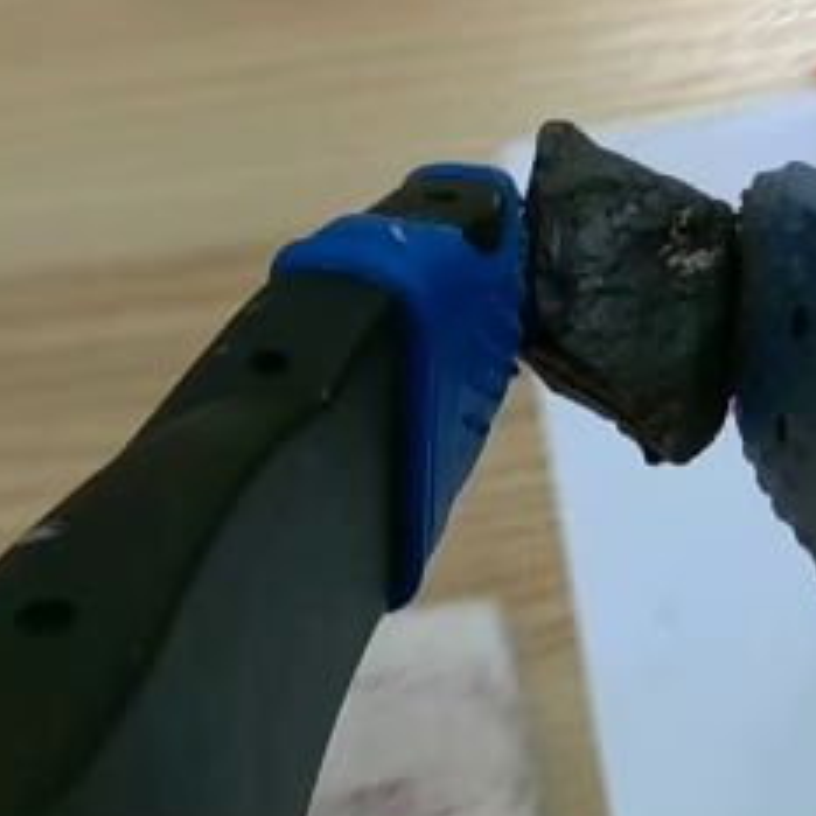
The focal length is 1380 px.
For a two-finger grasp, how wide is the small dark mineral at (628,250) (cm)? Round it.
I'd put it at 2 cm.
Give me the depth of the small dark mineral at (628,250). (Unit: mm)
About 142 mm from the camera.
